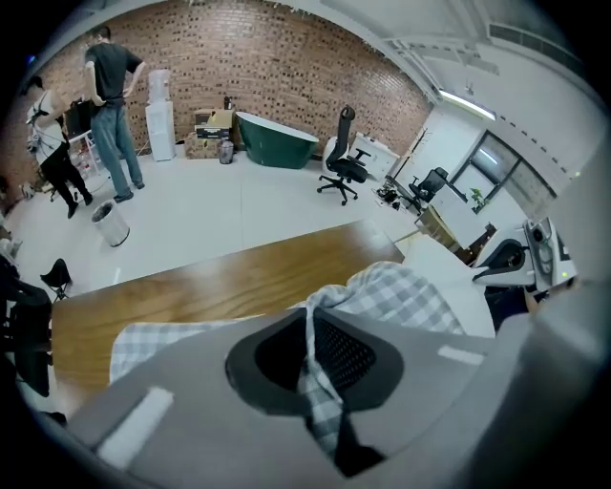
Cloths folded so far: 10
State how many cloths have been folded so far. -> So far, 10 cloths have been folded.
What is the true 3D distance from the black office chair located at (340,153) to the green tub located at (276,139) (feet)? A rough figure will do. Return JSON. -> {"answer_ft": 3}
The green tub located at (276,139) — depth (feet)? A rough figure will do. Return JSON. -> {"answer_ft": 6}
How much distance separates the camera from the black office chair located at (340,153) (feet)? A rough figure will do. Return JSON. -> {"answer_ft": 6}
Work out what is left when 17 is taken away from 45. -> Taking 17 away from 45 leaves 28.
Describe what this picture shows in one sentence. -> A wide-angle view over a wooden table with a checked cloth looks out on a white-floored room with a brick wall, office chairs, a green bathtub and two people standing at the left.
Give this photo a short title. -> Brick-walled workspace beyond a wooden table
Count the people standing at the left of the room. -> Two people
